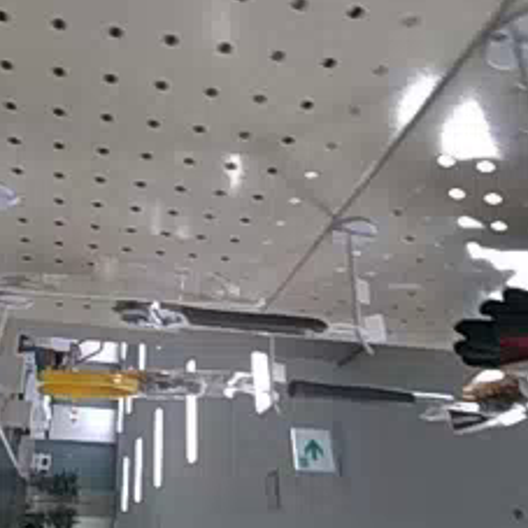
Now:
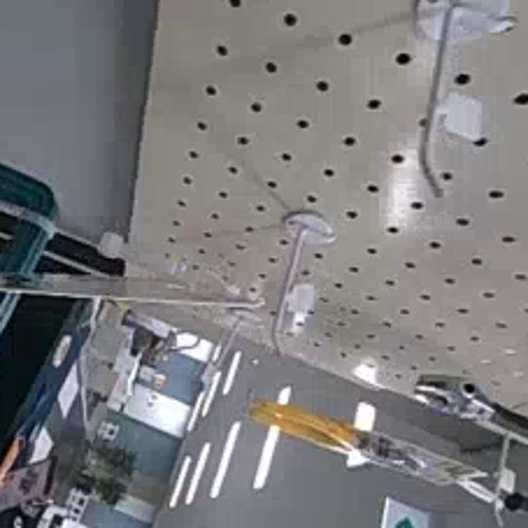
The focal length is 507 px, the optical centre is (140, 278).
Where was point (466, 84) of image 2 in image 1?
[8, 20]
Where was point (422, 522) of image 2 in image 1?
[324, 438]
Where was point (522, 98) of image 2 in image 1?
[59, 23]
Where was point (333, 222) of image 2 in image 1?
[9, 183]
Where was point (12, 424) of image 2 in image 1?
out of view
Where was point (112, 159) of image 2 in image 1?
out of view
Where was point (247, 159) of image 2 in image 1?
out of view
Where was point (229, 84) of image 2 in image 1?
out of view
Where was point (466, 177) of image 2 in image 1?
[74, 108]
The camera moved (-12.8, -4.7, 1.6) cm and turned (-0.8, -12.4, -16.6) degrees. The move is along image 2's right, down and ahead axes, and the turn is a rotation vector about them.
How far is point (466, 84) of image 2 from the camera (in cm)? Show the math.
In image 1: (8, 20)
Lens distortion: small
Corrected for the turn = (8, 20) rotated by (0.8, 12.4, 16.6) degrees = (197, 4)
Shift in x = 197 - 466 = -269 px
Pixels from centre = 197 - 140 = 57 px
Depth = (focal length · move right - pixels from centre · move ahead) / shift = (507 · (-12.8) - 57 · 1.6) / (-269) = (-6489.6 - 91.2) / (-269) = -6580.8 / (-269) = 24.5 cm
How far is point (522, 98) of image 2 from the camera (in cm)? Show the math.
In image 1: (59, 23)
Lens distortion: small
Corrected for the turn = (59, 23) rotated by (0.8, 12.4, 16.6) degrees = (246, 16)
Shift in x = 246 - 522 = -276 px
Pixels from centre = 246 - 140 = 106 px
Depth = (focal length · move right - pixels from centre · move ahead) / shift = (507 · (-12.8) - 106 · 1.6) / (-276) = (-6489.6 - 169.6) / (-276) = -6659.2 / (-276) = 24.1 cm
